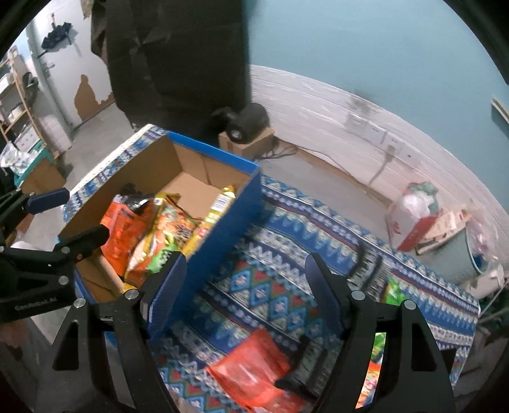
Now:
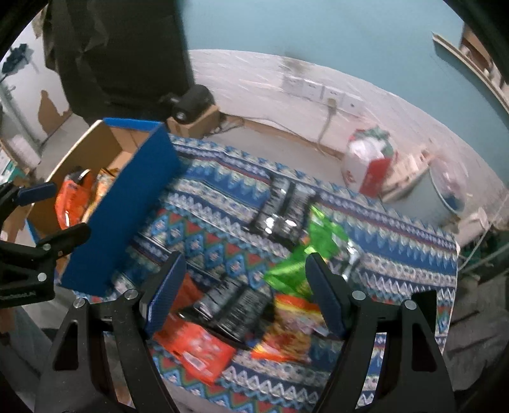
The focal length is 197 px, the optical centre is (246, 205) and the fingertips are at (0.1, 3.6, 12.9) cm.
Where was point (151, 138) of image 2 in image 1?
[250, 183]
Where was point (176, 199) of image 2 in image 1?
[259, 253]
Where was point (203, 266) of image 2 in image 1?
[285, 328]
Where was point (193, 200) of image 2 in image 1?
[281, 259]
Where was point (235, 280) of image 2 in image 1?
[317, 344]
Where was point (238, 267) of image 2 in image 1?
[316, 329]
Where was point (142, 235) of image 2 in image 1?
[216, 288]
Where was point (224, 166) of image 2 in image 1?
[312, 223]
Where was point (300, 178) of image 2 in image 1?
[381, 246]
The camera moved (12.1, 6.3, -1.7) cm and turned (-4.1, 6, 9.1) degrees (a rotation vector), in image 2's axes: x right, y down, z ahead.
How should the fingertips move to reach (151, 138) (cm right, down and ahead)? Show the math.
In image 1: (250, 183)
Lens distortion: too large to triangulate
Depth ~ 27.2 cm
Right of the camera ~ -14.9 cm
Down from the camera ~ -10.6 cm
Offset = (right, down, depth) - fingertips = (-14.9, -10.6, 27.2) - (0.1, 3.6, 12.9) = (-15.0, -14.2, 14.3) cm
If I closed now, would that point be between the fingertips? no
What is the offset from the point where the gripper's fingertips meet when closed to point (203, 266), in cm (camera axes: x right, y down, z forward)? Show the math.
In image 1: (285, 328)
Lens distortion: too large to triangulate
Depth ~ 27.8 cm
Right of the camera ~ -6.4 cm
Down from the camera ~ 9.1 cm
Offset = (right, down, depth) - fingertips = (-6.4, 9.1, 27.8) - (0.1, 3.6, 12.9) = (-6.5, 5.5, 14.9) cm
If I closed now, would that point be between the fingertips? no
